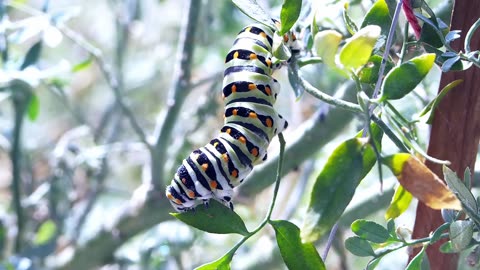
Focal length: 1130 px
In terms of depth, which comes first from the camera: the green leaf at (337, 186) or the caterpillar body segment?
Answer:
The green leaf is the nearer one.
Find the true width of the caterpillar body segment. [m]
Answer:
0.011m
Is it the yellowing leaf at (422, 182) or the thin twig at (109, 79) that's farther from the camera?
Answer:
Looks like the thin twig.
